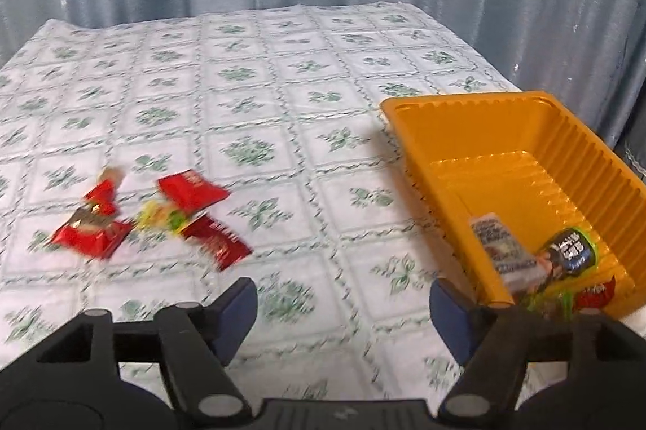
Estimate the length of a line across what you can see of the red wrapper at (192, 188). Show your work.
Physical size ≈ 3.6 cm
Opposite edges: (184, 171), (202, 208)
Size in the image = √((202 − 184)² + (208 − 171)²) = 41 px
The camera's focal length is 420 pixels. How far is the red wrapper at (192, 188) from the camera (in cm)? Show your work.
Depth = focal length × physical size / size in the image = 420 × 3.6 / 41 = 36.9 cm
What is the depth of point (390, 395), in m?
0.249
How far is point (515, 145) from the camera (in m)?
0.457
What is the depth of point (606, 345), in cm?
7.7
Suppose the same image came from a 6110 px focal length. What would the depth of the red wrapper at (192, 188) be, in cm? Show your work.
Depth = focal length × physical size / size in the image = 6110 × 3.6 / 41 = 536.5 cm
